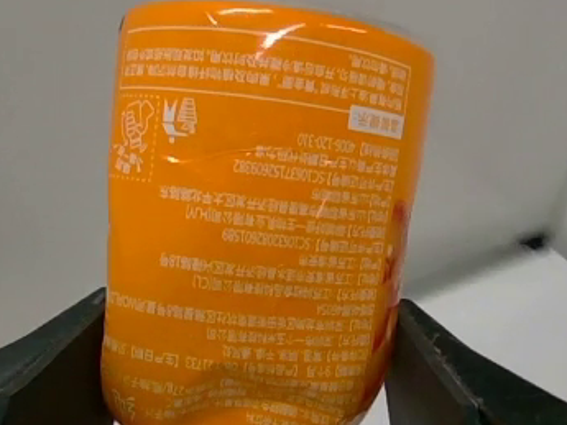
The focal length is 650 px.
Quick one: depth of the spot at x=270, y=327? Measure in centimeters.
The camera is 10.5 cm from the spot at x=270, y=327.
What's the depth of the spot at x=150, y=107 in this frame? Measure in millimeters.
Roughly 107 mm from the viewpoint.
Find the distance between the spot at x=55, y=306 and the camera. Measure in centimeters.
It's roughly 60.4 cm from the lens.
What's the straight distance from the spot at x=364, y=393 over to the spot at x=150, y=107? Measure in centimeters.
About 6.3 cm apart.
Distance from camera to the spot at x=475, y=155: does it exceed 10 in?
Yes
